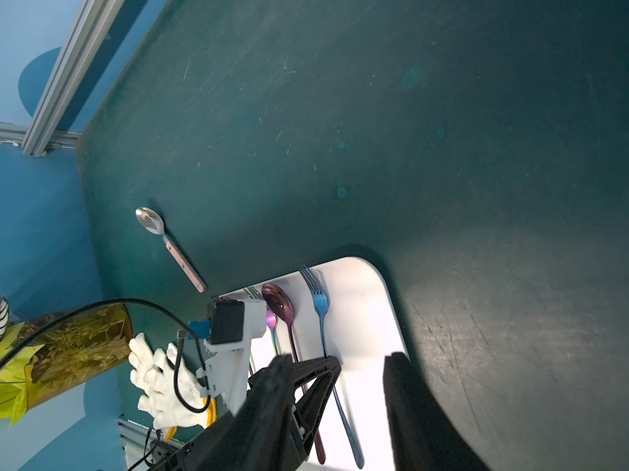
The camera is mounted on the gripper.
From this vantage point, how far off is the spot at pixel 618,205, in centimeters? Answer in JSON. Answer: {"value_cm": 15.6}
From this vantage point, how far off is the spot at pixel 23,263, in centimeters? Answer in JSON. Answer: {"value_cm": 68.6}
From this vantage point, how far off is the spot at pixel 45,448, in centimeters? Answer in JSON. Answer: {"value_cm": 68.6}
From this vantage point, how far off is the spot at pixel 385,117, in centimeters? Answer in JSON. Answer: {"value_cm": 24.3}
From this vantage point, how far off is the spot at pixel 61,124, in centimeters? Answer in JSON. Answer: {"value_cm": 69.9}
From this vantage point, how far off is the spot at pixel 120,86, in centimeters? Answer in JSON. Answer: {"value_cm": 57.5}
